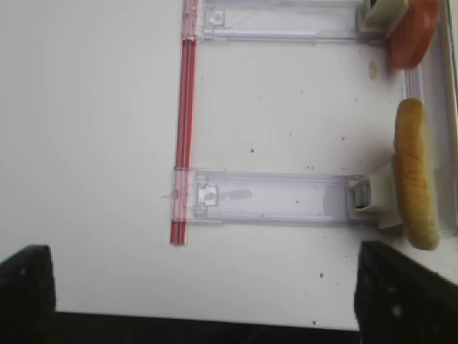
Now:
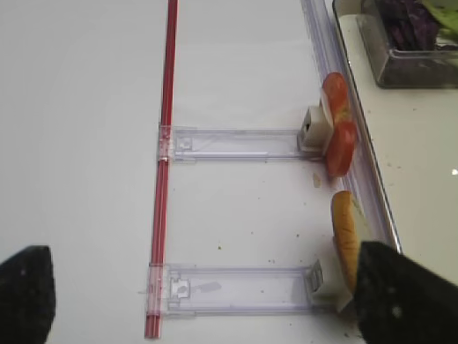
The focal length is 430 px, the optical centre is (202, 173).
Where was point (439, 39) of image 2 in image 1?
out of view
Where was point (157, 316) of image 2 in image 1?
[182, 222]
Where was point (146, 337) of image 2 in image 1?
[171, 243]
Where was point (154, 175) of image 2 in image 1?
[178, 58]
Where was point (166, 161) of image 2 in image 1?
[193, 41]
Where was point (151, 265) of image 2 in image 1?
[176, 168]
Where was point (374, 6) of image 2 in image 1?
out of view
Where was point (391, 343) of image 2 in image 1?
on the gripper
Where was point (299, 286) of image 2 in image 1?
[338, 197]
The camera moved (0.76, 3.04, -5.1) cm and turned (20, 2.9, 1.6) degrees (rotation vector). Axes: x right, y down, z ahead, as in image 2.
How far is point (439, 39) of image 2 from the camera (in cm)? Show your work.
In image 1: out of view, so can't triangulate
Depth ~ 47.4 cm
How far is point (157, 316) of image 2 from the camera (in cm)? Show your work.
In image 1: (182, 222)
Lens distortion: small
Without the rotation = (182, 222) rotated by (-20, -2.9, -1.6) degrees = (160, 389)
Parallax in y = 389 - 316 = 73 px
Pixels from centre = 389 - 173 = 216 px
Depth = (focal length * move down - pixels from centre * move ahead) / parallax = (430 * 3.04 - 216 * (-5.1)) / 73 = (1307.2 - (-1101.6)) / 73 = 2408.8 / 73 = 33.0 cm
